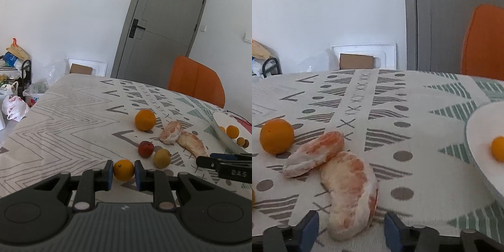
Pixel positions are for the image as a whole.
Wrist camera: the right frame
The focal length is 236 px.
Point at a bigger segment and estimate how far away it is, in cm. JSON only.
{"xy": [352, 191], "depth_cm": 17.8}
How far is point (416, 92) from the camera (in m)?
0.33
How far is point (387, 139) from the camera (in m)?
0.25
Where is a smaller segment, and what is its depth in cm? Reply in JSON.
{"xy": [316, 154], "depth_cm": 20.8}
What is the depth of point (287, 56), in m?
1.69
